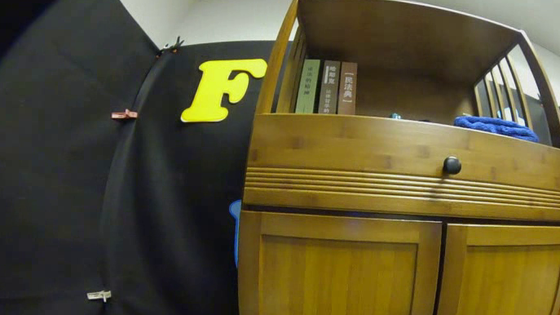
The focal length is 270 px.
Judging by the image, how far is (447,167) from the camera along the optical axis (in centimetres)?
30.2

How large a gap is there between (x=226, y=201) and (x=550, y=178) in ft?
2.781

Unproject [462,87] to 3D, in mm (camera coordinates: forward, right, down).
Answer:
(750, 622, -329)

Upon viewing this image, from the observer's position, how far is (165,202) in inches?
32.91

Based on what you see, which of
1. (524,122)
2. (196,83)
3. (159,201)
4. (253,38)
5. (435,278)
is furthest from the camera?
(253,38)

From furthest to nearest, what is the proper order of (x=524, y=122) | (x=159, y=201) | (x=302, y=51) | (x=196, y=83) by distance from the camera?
1. (x=196, y=83)
2. (x=159, y=201)
3. (x=302, y=51)
4. (x=524, y=122)

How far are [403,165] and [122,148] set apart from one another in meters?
0.945

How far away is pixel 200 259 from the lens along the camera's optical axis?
0.775 metres

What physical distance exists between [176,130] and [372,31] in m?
0.742

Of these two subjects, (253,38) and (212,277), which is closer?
(212,277)

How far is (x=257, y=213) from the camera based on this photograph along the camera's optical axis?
348mm

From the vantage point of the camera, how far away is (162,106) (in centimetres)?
96.0

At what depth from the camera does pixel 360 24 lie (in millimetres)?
629

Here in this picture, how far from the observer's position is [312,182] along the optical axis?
13.72 inches

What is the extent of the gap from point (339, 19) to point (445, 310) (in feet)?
2.589

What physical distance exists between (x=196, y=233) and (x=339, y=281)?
621 mm

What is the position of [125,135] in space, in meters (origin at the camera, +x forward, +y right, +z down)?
(0.885, -0.605, -0.128)

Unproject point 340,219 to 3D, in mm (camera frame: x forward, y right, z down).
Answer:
(323, 78, 91)

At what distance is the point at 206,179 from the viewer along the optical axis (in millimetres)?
854

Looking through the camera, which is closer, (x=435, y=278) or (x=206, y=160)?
(x=435, y=278)

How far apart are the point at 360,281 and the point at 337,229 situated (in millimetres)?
87

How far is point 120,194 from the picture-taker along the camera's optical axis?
81.8 centimetres

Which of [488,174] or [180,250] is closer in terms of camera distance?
[488,174]
